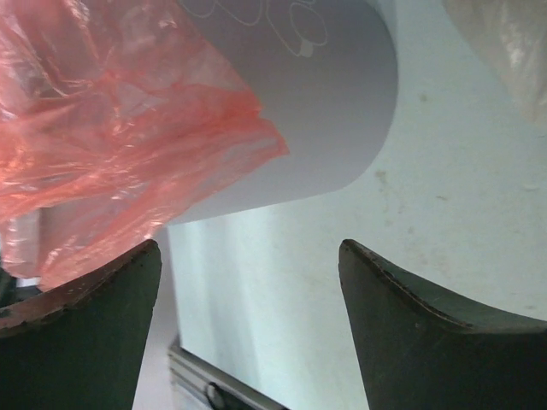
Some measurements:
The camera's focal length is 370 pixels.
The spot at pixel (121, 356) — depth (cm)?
10.3 centimetres
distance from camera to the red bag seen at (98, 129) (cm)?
13.8 centimetres
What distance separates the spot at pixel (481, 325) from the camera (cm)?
6.9 centimetres
